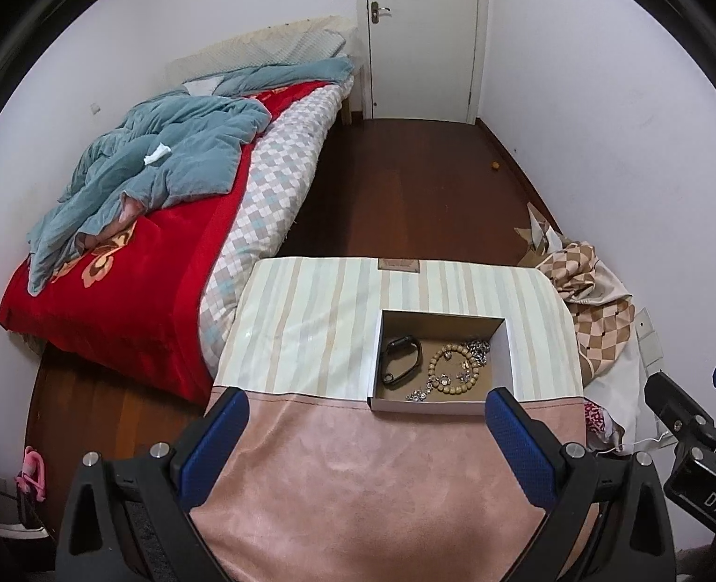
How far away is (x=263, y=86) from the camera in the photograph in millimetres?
1358

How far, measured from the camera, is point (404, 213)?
1.289m

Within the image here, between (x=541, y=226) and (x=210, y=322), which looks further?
(x=541, y=226)

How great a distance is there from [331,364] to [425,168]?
1.458m

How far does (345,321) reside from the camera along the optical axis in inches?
17.48

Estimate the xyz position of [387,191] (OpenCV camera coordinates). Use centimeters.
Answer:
(15.0, -51.2, 140.2)

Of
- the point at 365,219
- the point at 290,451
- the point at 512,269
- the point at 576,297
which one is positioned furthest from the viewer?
the point at 365,219

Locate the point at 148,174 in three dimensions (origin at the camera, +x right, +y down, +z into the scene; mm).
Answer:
(-589, -335, 596)

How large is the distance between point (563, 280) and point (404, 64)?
194.2cm

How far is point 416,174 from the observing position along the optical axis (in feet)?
4.910

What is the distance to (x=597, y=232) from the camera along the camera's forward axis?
80.3 cm

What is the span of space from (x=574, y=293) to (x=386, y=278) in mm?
647

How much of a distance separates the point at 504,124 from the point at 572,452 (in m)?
2.092

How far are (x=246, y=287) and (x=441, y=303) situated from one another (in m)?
0.346

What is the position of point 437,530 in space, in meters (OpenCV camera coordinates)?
(0.098, 0.297, 0.255)

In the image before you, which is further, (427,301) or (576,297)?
(576,297)

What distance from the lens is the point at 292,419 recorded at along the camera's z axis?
35.5 cm

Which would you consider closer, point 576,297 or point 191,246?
point 191,246

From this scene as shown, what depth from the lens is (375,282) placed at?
0.485 metres

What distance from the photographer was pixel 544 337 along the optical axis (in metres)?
0.401

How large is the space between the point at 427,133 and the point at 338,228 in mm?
1248

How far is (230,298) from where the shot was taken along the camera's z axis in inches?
18.71

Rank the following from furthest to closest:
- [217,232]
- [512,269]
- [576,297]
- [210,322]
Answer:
[576,297]
[217,232]
[512,269]
[210,322]
